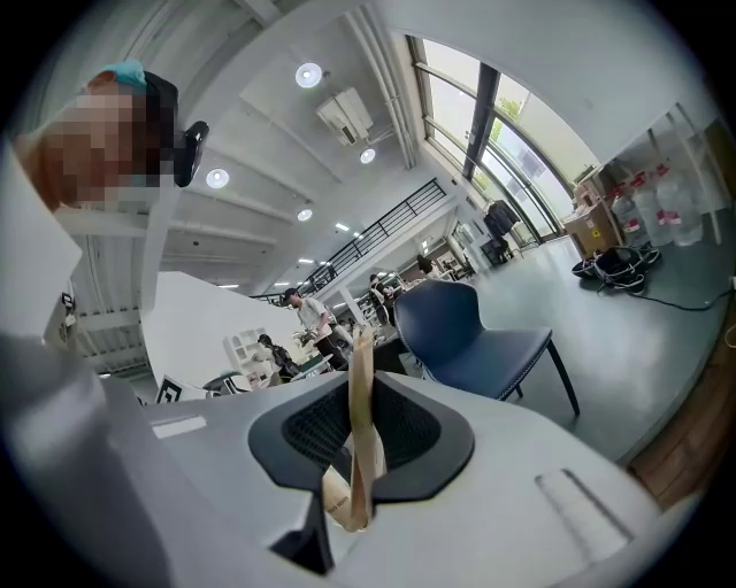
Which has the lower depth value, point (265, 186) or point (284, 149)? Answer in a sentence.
Out of point (265, 186) and point (284, 149), closest to the camera is point (284, 149).
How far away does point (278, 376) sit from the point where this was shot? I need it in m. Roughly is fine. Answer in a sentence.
The range from the camera to point (278, 376) is 2.4 meters.
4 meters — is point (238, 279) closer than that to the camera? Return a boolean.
false
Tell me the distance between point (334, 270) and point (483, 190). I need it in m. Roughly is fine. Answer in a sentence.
The actual distance between point (334, 270) and point (483, 190) is close to 6.0 meters.
